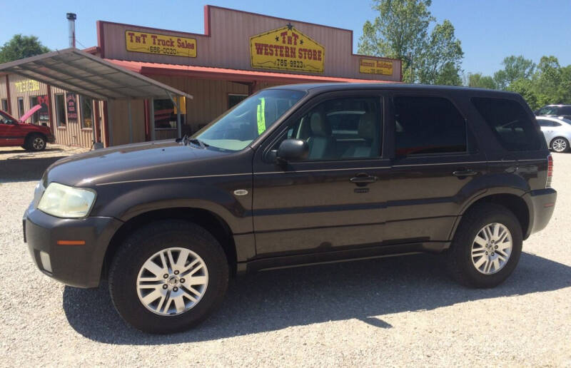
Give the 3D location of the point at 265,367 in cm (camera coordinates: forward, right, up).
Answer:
(287, -13, -118)

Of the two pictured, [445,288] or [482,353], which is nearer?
[482,353]

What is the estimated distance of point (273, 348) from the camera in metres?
3.11

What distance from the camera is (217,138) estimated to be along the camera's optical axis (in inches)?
154

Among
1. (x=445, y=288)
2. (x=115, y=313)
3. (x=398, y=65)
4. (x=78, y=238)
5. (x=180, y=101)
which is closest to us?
(x=78, y=238)

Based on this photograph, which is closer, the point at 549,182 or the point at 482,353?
the point at 482,353

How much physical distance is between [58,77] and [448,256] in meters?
12.3

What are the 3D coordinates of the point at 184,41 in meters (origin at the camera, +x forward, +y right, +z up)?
(15.98, -3.60, 5.10)

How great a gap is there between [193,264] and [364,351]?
135 cm

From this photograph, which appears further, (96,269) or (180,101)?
(180,101)

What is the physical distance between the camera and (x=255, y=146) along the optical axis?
3.43 metres

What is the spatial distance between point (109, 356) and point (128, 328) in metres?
0.39

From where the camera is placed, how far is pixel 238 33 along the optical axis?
57.2ft

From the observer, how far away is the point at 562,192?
30.9ft

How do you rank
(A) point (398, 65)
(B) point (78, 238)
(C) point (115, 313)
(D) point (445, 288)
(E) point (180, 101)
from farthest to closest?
(A) point (398, 65) > (E) point (180, 101) > (D) point (445, 288) > (C) point (115, 313) > (B) point (78, 238)

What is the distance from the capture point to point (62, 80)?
1320cm

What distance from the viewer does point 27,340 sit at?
315 cm

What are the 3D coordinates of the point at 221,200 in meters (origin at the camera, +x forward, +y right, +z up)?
(3.25, -0.46, -0.12)

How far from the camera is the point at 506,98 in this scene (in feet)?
14.5

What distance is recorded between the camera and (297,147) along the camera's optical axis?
10.8 feet

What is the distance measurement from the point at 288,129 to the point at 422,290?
2.02 metres

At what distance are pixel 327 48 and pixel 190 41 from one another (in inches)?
268

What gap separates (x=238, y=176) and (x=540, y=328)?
260 centimetres
